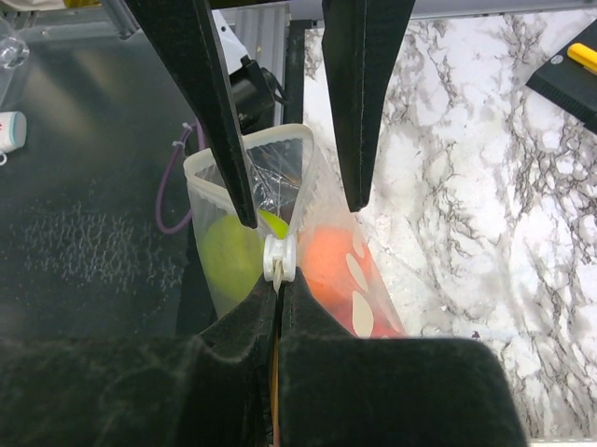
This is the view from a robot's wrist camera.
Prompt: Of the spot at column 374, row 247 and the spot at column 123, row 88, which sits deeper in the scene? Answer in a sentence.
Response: The spot at column 123, row 88 sits farther back.

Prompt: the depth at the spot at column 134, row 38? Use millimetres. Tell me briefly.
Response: About 676 mm.

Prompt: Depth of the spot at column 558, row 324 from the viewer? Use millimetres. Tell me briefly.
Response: Estimated at 420 mm.

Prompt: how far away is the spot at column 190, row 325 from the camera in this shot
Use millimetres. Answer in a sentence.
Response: It's roughly 464 mm from the lens.

